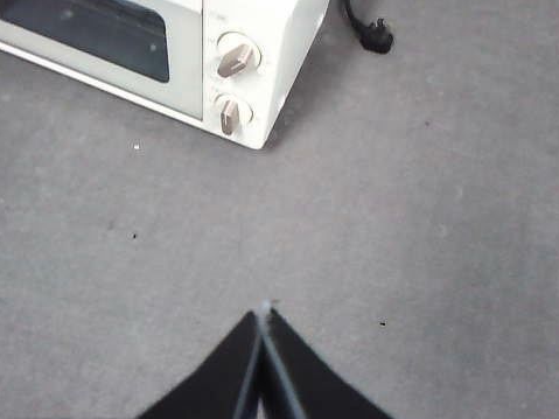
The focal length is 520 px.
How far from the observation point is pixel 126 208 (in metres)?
0.507

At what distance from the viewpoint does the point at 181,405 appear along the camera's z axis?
83mm

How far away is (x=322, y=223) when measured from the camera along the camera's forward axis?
0.535 meters

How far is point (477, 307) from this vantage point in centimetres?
52.0

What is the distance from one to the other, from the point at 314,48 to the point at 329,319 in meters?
0.330

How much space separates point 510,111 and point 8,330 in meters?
0.583

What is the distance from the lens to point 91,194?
0.507m

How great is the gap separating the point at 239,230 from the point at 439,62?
0.339 metres

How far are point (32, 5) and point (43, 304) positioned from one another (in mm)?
267

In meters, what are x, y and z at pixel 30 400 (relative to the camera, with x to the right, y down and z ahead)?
(-0.202, 0.156, 0.421)

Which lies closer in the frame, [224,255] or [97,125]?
[224,255]

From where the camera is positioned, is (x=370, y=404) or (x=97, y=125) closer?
(x=370, y=404)

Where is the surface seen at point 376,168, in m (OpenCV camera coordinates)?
(0.105, -0.044, 0.574)

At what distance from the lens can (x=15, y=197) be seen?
493mm

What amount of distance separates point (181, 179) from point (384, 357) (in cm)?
26.2

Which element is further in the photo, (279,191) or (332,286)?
(279,191)

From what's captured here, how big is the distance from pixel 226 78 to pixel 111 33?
0.365 ft

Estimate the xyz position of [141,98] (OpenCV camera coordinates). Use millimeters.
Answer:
(-138, -111, 527)

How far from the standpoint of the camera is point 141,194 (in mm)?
516

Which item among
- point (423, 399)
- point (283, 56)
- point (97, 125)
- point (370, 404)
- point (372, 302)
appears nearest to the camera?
point (370, 404)

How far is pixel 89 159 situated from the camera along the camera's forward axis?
1.718ft

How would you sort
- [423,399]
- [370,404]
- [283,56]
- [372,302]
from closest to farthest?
[370,404]
[283,56]
[423,399]
[372,302]

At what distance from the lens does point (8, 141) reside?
51.8 centimetres
